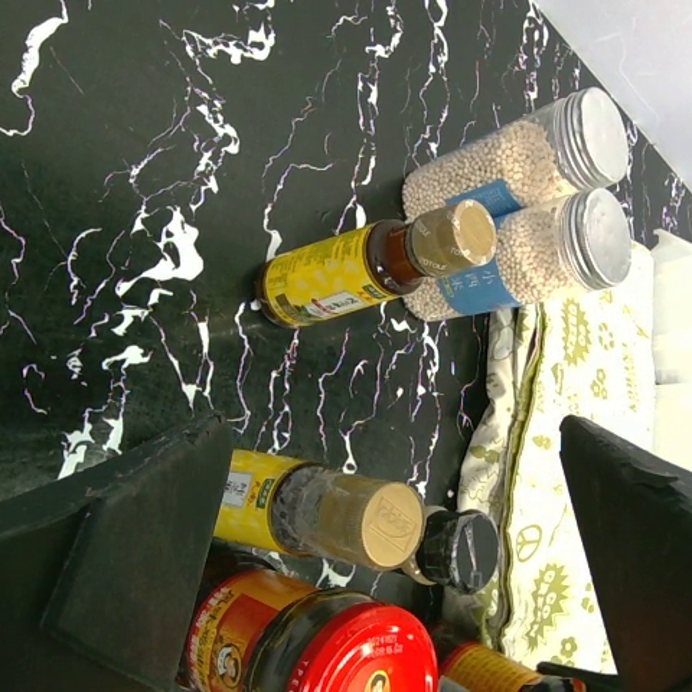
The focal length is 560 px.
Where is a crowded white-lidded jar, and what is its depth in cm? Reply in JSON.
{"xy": [565, 244], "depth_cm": 30.8}
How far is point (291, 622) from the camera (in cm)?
20.5
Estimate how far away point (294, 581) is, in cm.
25.0
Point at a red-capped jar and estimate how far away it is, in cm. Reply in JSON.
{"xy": [267, 633], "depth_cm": 20.8}
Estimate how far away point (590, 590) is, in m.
0.471
